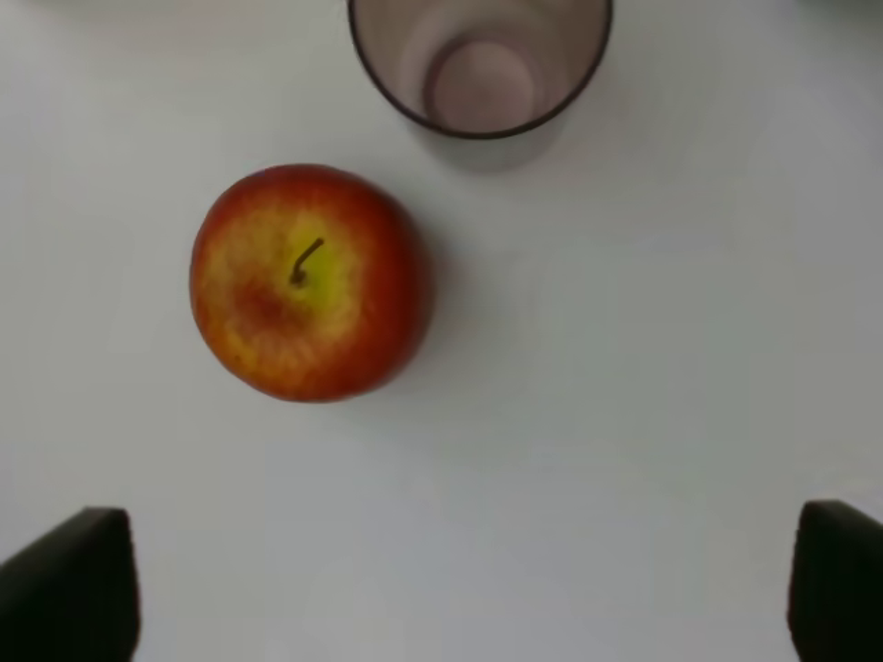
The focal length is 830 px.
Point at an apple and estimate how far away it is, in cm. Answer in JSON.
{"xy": [311, 275], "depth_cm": 25.4}
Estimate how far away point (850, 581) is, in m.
0.106
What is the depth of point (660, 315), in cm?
32.7
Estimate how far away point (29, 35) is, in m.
0.326
